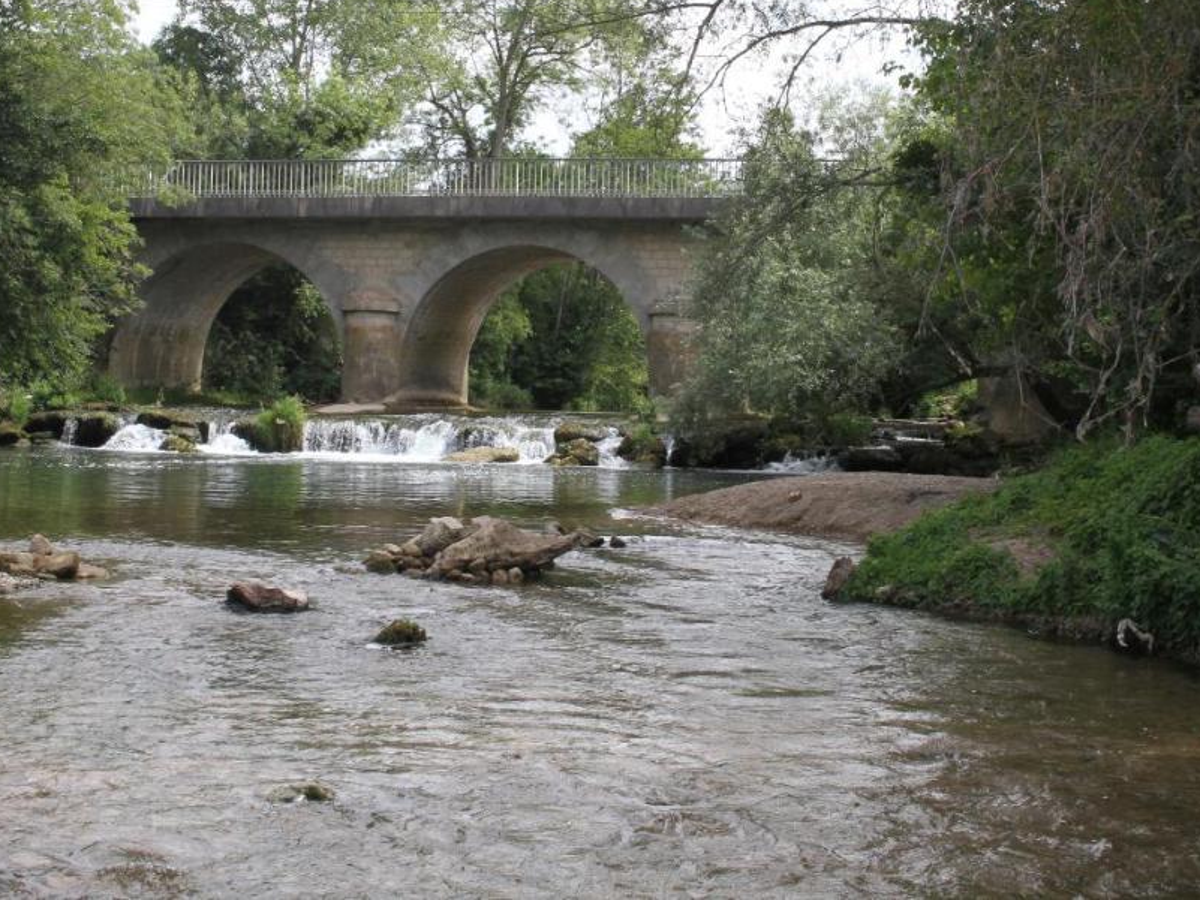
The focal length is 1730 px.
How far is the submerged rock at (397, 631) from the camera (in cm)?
966.4
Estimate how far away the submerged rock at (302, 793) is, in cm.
632.8
